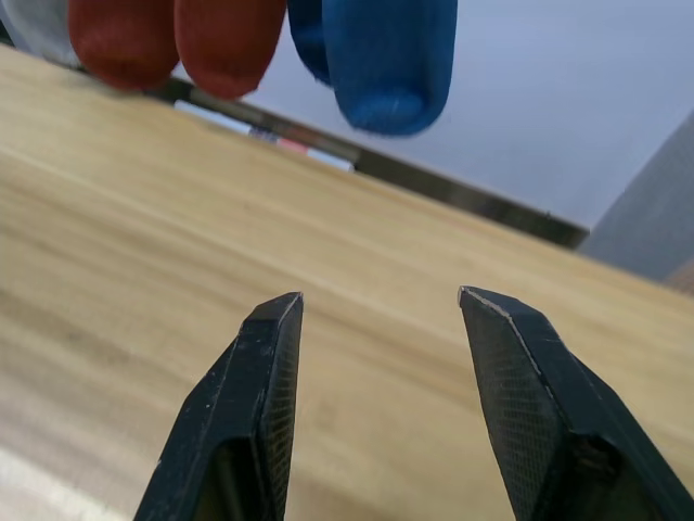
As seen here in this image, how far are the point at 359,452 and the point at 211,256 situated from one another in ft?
0.41

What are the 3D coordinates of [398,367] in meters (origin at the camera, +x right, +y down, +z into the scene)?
(0.024, 0.052, 0.203)

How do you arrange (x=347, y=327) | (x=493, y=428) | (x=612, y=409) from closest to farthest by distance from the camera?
(x=612, y=409)
(x=493, y=428)
(x=347, y=327)

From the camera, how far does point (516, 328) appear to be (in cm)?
7.3

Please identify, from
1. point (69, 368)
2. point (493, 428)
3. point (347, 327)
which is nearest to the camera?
point (493, 428)

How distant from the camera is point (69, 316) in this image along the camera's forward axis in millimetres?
186

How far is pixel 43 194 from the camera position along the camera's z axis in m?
0.23

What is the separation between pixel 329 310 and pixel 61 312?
123mm

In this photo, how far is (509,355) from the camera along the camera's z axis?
74 mm

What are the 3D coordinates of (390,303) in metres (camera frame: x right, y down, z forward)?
(0.023, 0.024, 0.231)

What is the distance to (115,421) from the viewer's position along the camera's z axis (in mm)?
159

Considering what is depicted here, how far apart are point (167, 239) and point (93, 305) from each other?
53 mm

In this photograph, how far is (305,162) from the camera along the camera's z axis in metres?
0.30

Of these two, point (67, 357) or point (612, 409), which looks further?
point (67, 357)

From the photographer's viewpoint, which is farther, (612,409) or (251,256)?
(251,256)

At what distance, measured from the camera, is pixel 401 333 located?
0.715ft

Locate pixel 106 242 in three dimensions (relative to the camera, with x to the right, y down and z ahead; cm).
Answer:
(-12.6, -0.8, 22.0)

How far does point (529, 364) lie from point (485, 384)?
0.072 ft

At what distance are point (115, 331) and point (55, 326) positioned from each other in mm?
24

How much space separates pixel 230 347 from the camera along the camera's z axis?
0.07 meters

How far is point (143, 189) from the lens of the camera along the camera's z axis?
0.823 feet

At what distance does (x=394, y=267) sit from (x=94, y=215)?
16.9 centimetres

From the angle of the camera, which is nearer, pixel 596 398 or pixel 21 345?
pixel 596 398
